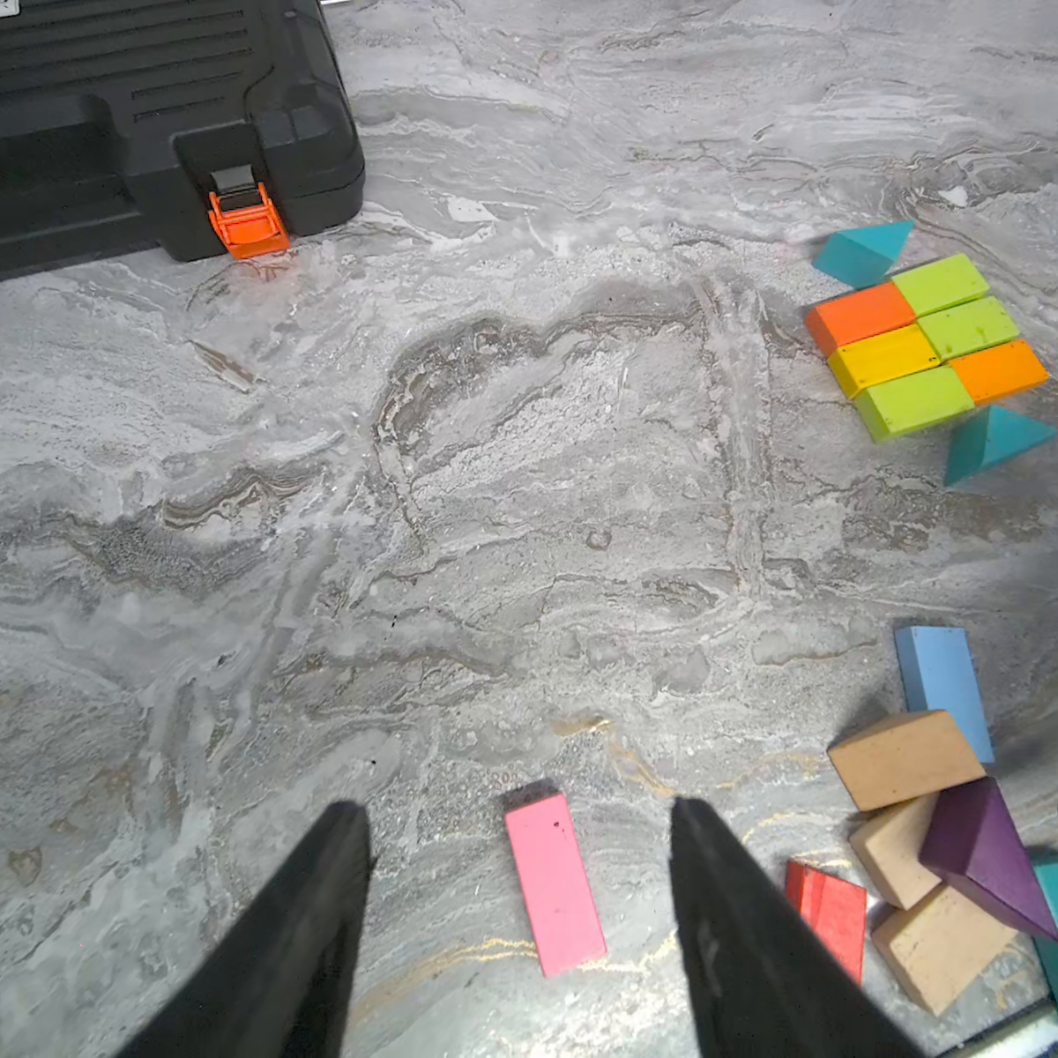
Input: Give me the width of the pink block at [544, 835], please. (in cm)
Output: Probably around 2.8 cm.
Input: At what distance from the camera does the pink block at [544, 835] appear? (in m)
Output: The depth is 0.263 m.
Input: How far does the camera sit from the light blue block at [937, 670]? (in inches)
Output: I'd say 11.6 in.
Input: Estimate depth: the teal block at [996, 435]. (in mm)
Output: Looks like 329 mm.
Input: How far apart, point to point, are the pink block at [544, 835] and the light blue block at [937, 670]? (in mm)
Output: Somewhere around 209 mm.
